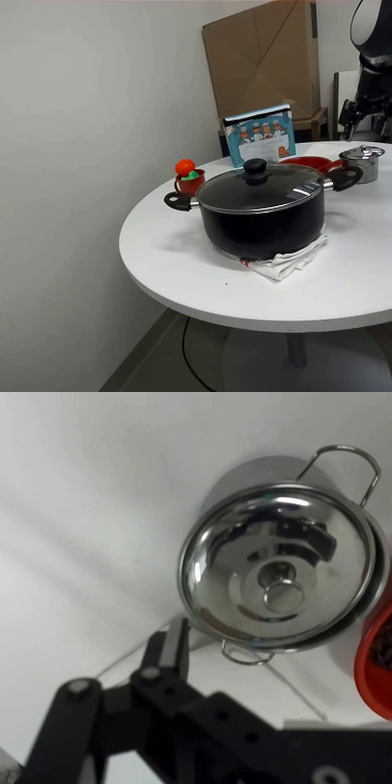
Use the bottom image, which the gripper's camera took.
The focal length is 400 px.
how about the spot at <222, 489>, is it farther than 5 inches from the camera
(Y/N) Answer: Y
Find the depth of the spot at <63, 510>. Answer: 9.6 inches
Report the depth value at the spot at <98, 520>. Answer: 9.7 inches
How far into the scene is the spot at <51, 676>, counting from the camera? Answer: 12.7 inches
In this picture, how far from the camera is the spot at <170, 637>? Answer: 5.5 inches
